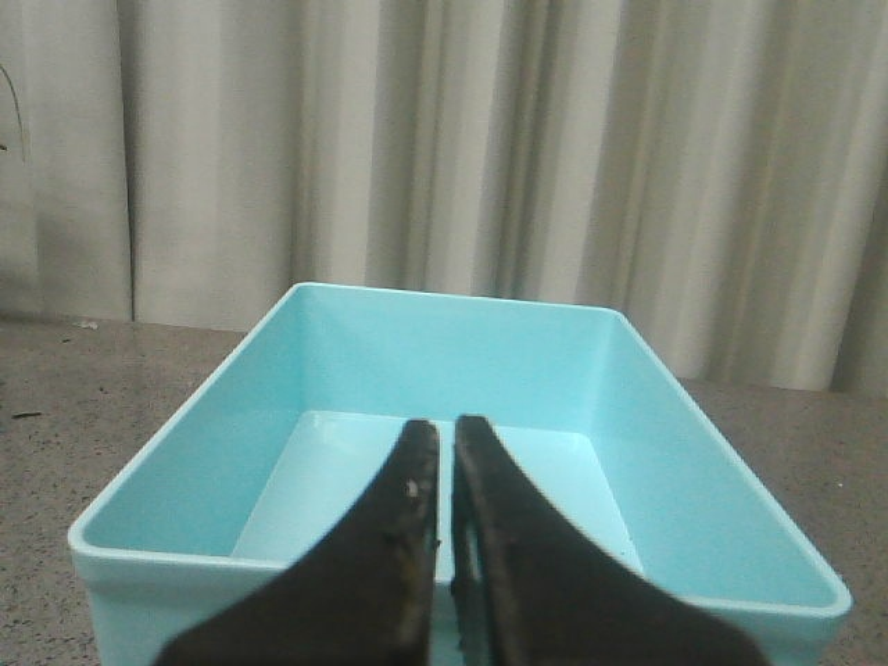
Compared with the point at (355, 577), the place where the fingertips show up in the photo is higher.
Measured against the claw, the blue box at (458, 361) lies right.
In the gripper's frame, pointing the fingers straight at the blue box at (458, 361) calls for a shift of 1.5 cm to the right and 14.4 cm down.
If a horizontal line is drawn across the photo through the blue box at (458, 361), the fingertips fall below it.
